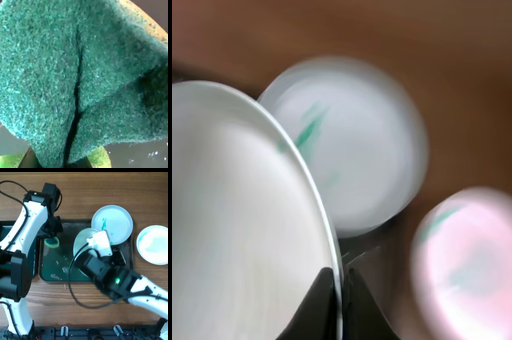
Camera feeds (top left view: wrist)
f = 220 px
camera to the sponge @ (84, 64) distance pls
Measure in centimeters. 7.1 cm
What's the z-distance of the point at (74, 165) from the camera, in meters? 0.070 m
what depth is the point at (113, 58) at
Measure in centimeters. 6.9 cm
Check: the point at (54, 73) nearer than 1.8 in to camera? nope
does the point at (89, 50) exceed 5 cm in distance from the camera yep
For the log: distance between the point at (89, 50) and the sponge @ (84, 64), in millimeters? 5 mm
